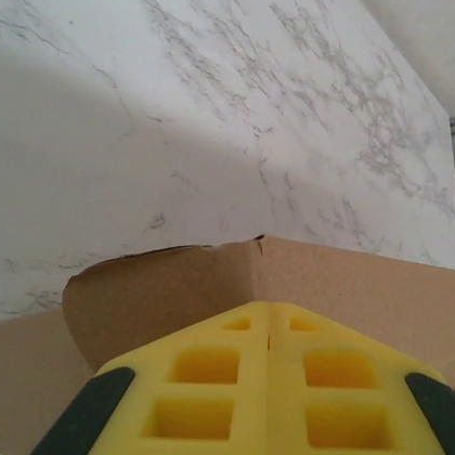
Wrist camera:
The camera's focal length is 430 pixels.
**Question:** How close are the fingertips to the brown cardboard paper box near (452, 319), distance-wise? No need to be exact. Don't use digits.
**Answer:** fourteen centimetres

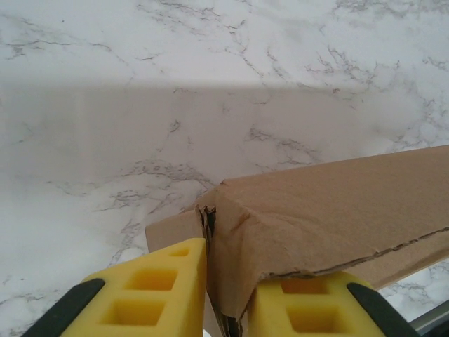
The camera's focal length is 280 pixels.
**Question:** How close are the fingertips to the plain brown cardboard box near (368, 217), distance-wise? No need to be exact. Don't use digits.
**Answer:** five centimetres

